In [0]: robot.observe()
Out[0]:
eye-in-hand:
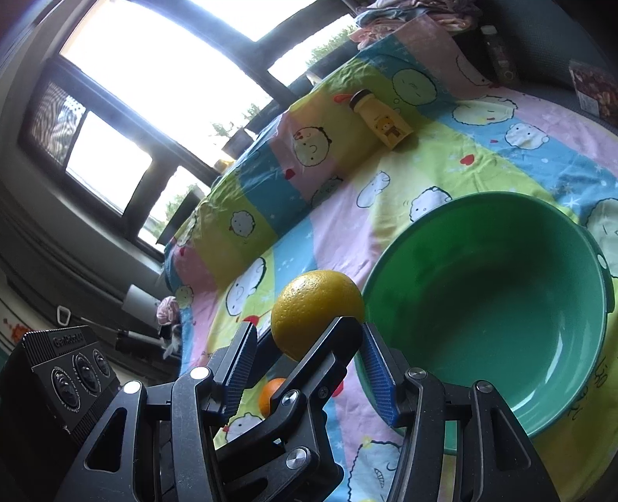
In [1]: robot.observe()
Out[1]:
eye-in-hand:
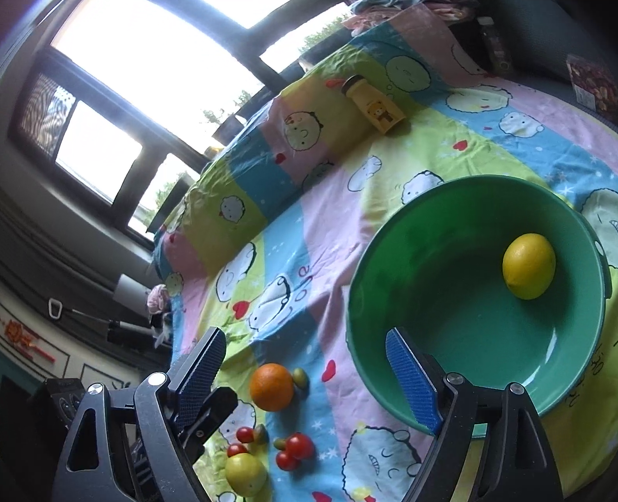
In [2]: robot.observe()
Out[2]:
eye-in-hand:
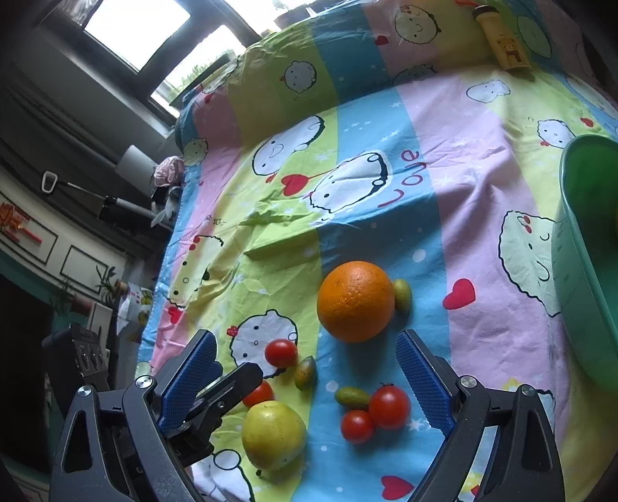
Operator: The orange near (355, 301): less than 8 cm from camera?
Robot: no
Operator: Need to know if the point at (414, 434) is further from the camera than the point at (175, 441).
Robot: yes
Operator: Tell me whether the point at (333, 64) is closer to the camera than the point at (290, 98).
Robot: yes
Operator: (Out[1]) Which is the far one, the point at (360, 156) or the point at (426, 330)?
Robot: point at (360, 156)
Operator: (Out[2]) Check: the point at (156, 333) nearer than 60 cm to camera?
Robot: yes
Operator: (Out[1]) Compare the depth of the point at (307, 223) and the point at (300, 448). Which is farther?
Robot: point at (307, 223)
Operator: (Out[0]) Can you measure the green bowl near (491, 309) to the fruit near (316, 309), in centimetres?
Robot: 18.0
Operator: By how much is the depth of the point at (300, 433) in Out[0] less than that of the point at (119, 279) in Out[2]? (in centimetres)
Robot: 168.1
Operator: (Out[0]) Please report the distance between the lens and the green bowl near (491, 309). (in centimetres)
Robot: 17.3
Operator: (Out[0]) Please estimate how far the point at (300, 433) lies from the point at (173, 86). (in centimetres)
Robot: 147.1
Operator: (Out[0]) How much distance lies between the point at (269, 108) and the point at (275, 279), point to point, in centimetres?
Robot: 101.6
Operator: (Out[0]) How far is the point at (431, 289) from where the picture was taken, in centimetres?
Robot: 23.0
